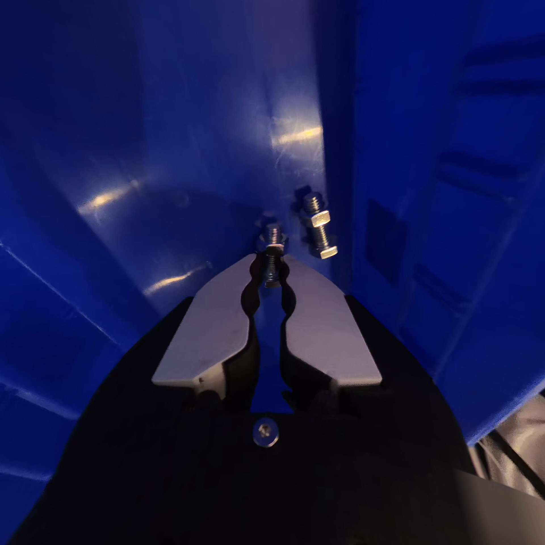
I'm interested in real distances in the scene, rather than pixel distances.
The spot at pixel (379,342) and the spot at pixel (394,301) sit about 6 centimetres from each other.
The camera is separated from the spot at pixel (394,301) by 13 centimetres.
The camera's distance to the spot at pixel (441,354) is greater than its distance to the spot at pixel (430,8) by 4 centimetres.
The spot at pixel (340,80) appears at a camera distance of 10 centimetres.
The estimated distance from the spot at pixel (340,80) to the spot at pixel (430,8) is 4 centimetres.
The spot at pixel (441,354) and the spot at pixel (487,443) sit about 45 centimetres from each other.
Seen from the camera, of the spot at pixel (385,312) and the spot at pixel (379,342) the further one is the spot at pixel (385,312).
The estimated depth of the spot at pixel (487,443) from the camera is 37 centimetres.
